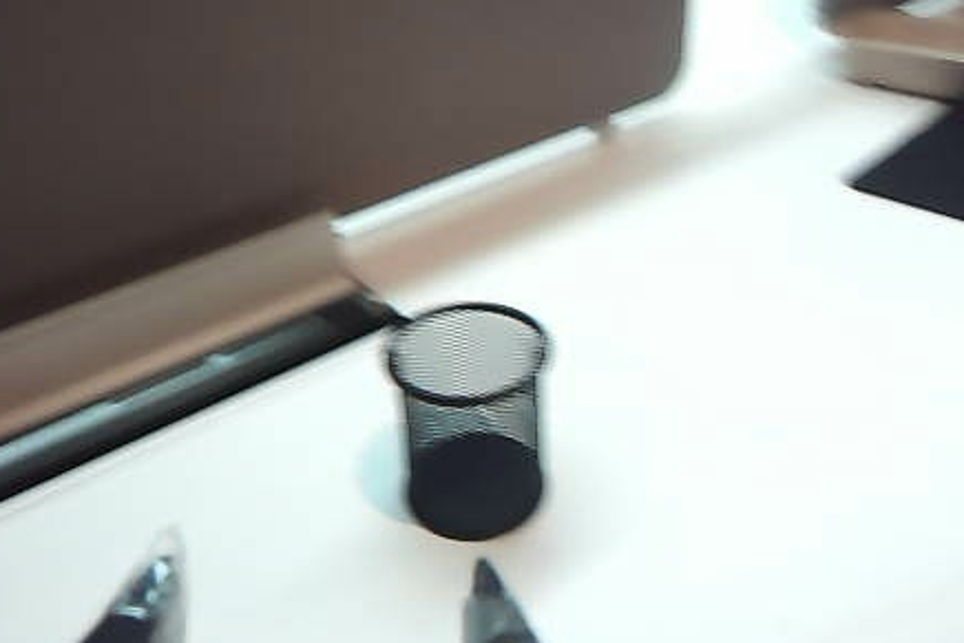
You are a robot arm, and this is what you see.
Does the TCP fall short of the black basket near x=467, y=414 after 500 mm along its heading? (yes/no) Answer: no
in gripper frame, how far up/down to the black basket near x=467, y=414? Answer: 261 mm down
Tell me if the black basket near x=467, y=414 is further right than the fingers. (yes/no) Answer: yes
